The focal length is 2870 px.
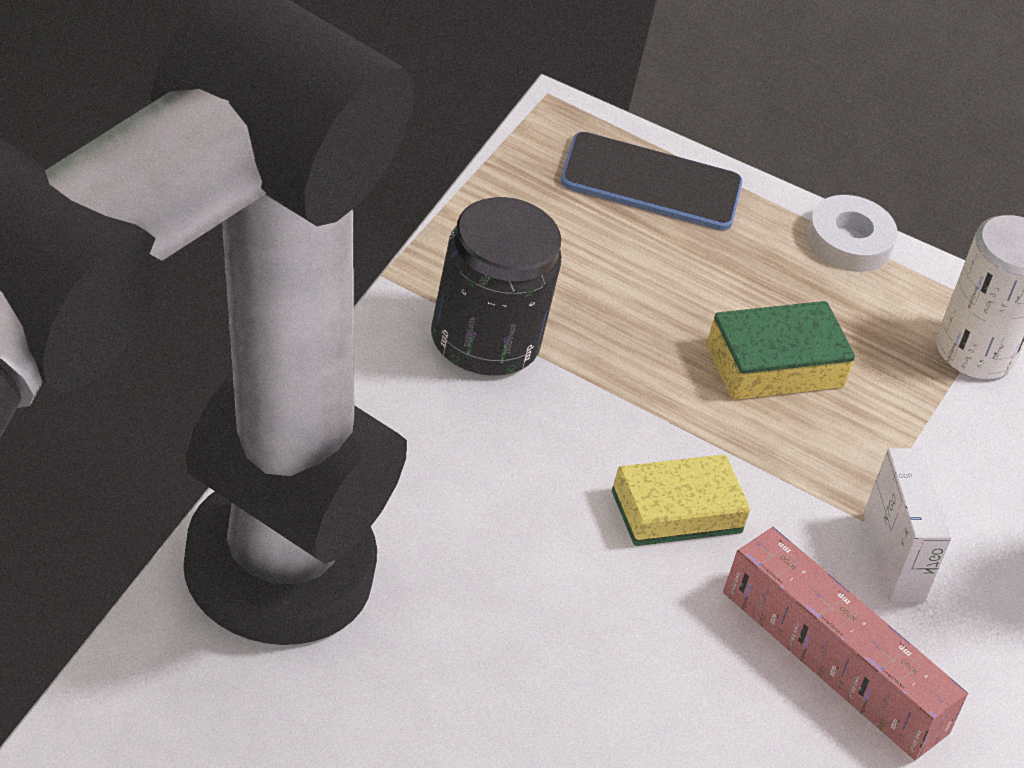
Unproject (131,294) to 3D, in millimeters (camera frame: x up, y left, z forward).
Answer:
(49, 209, 1578)

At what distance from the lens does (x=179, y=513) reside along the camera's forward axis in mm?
2841

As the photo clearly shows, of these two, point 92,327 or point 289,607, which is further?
point 289,607

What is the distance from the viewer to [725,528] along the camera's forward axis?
209.2 centimetres

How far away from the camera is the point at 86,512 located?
2822 millimetres

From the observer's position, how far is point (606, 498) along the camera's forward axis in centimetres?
210.6

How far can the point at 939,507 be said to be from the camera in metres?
2.05

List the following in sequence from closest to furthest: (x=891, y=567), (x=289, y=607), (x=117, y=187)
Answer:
(x=117, y=187)
(x=289, y=607)
(x=891, y=567)

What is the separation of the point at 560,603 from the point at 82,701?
347mm

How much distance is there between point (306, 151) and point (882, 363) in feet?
2.67

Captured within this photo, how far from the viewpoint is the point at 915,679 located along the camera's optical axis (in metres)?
1.97

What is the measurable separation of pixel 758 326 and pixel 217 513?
1.540 feet

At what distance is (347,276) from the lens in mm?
1727

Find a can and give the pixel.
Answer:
[987,303]

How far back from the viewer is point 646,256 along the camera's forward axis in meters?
2.29

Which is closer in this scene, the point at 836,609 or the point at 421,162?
the point at 836,609

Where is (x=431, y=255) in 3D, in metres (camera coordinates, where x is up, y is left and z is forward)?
(0.101, 0.063, 2.254)

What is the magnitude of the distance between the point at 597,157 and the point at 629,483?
1.234ft
